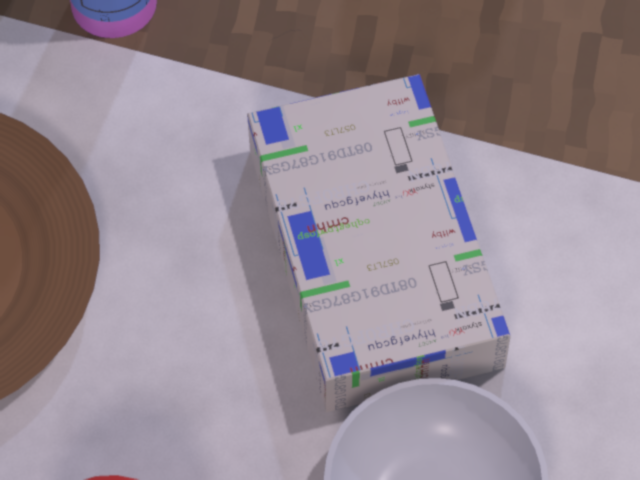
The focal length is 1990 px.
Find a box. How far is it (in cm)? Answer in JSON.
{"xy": [376, 241], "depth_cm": 98.7}
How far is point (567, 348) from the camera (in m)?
0.998
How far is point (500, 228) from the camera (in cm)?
103.3
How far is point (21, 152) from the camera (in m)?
1.044
